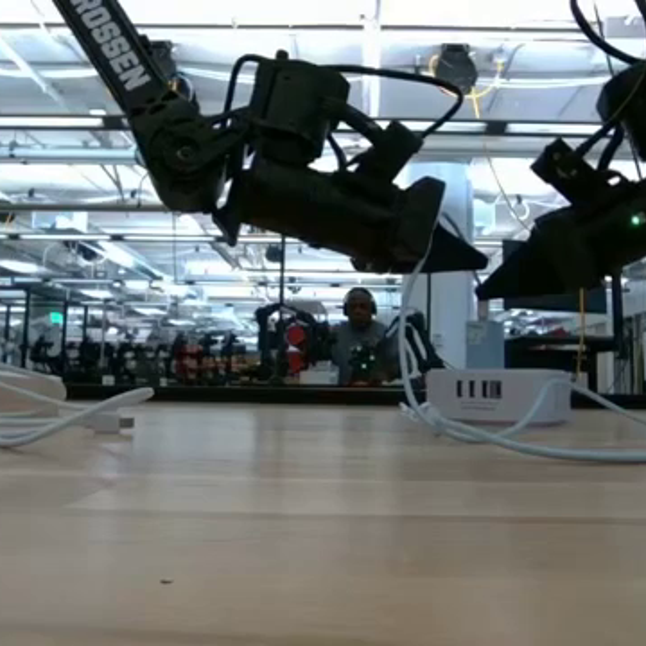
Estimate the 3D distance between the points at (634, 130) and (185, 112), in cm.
33.0
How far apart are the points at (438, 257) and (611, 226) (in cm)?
12.9
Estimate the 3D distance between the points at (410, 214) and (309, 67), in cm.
15.8
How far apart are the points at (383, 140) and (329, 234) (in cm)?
8.2
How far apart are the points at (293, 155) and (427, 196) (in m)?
0.141
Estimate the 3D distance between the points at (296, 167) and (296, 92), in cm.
5.8
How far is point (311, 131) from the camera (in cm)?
44.9
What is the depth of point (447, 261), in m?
0.466
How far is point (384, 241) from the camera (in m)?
0.407
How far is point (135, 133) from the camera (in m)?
0.410
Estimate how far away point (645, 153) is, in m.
0.452
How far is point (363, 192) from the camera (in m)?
0.449
